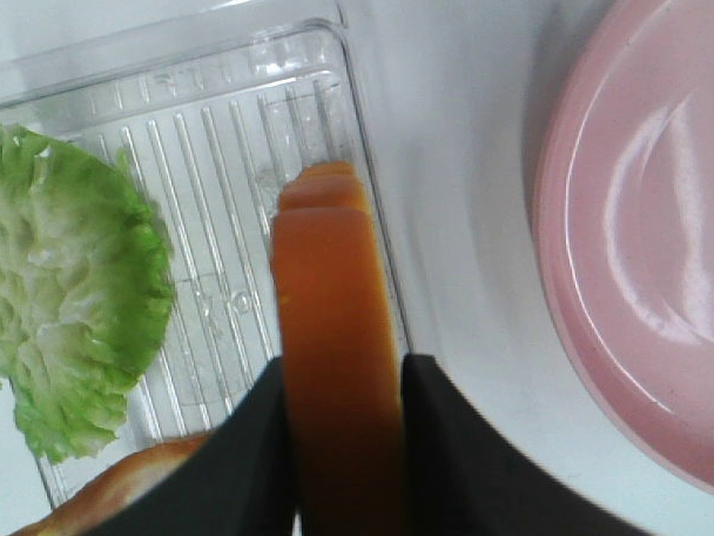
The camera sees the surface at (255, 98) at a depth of 218 millimetres.
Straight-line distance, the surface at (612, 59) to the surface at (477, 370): 124 millimetres.
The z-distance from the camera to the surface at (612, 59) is 198 millimetres.
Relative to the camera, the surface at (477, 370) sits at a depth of 235 millimetres.
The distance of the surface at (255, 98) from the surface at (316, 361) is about 154 millimetres.
